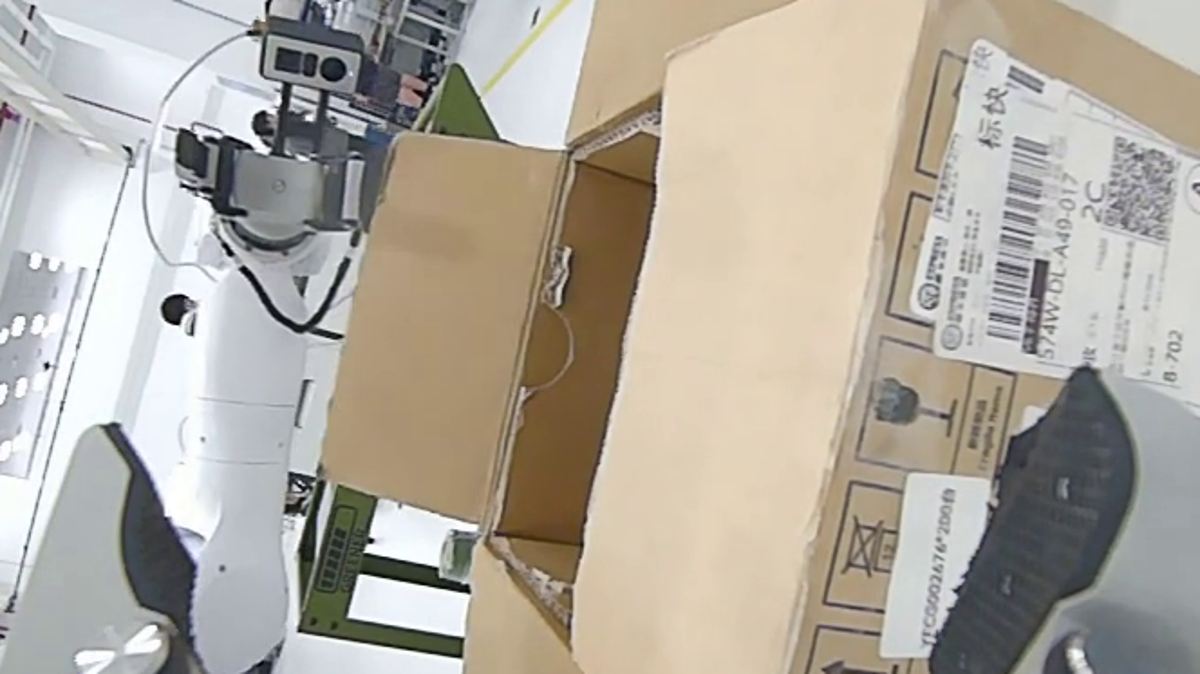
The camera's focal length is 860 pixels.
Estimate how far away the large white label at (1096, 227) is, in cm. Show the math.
Actual size ≈ 7.7 cm
Endpoints: (1059, 376), (1125, 115)
Apparent size = √((1125 − 1059)² + (376 − 115)²) = 269 px
Depth = focal length × actual size / apparent size = 860 × 7.7 / 269 = 24.6 cm
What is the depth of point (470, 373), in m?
0.534
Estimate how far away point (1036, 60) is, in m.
0.224
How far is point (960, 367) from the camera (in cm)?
22.5
